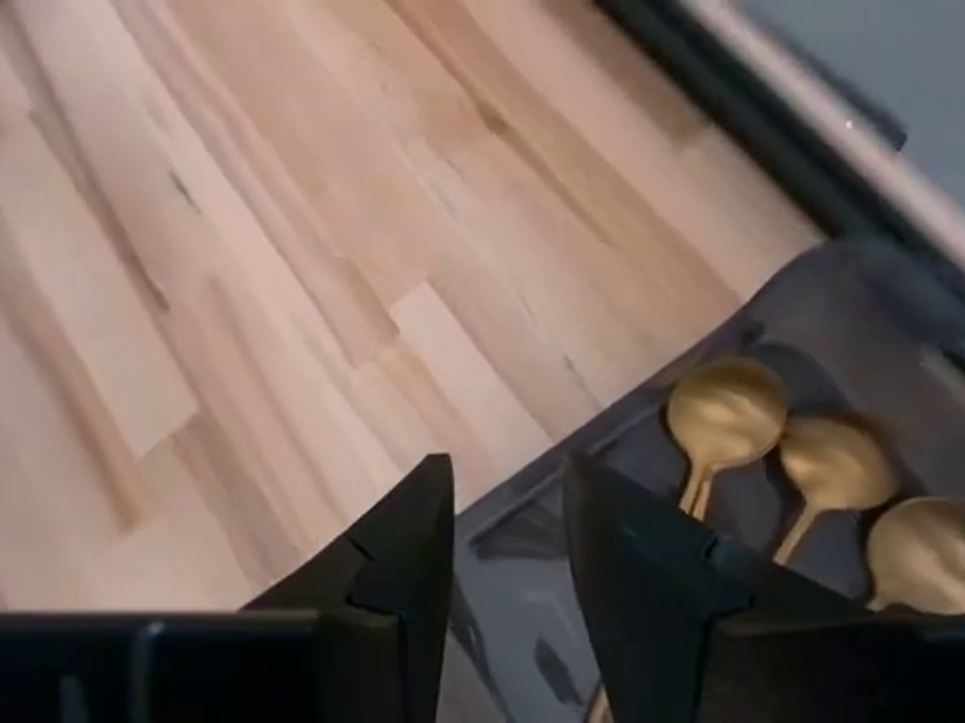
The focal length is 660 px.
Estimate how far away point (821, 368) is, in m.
0.231
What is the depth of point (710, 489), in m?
0.236
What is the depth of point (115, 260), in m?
0.321
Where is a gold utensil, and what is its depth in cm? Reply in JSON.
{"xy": [726, 410], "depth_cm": 22.1}
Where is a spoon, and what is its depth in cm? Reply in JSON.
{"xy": [939, 553], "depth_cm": 20.1}
